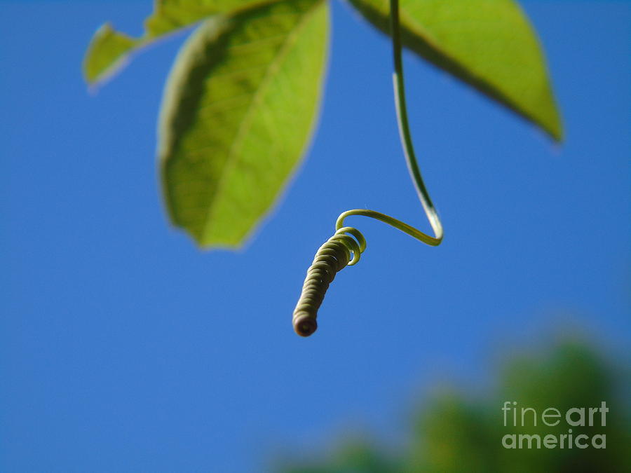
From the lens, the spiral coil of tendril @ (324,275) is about 0.161 meters away.
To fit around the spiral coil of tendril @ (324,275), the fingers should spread 0.004 meters.
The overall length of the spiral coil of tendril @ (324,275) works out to 0.020 meters.
